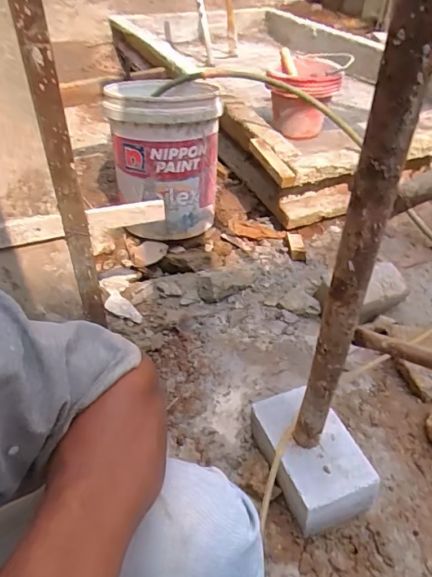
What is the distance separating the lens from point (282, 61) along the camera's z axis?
5.573 feet

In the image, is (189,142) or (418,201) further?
(189,142)

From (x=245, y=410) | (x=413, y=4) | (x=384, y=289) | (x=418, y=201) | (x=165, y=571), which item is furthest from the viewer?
(x=384, y=289)

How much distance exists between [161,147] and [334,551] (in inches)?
34.56

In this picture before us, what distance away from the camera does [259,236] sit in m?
1.277

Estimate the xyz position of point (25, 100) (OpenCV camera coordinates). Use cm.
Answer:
(-25.1, -24.7, 58.0)

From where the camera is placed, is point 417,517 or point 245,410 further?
point 245,410

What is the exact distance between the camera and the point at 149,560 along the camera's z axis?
11.23 inches

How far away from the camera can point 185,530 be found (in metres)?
0.292

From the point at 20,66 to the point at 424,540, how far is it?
893mm

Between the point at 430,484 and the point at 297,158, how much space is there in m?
0.816

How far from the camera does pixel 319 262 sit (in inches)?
47.93

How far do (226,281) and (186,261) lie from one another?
17.0 centimetres

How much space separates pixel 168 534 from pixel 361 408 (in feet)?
2.171

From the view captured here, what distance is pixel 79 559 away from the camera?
0.201 metres

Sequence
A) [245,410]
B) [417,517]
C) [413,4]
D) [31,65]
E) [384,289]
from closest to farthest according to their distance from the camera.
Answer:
[413,4]
[31,65]
[417,517]
[245,410]
[384,289]

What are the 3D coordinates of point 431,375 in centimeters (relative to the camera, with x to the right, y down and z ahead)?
(42.8, 17.2, 87.6)

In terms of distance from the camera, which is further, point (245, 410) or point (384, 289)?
point (384, 289)

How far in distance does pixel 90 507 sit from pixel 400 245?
3.951ft

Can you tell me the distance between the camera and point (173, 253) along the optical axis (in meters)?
1.191

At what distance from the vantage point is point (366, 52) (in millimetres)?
1974

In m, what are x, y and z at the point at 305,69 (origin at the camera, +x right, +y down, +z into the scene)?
(0.332, -0.807, 1.626)

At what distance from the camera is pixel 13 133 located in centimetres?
60.9
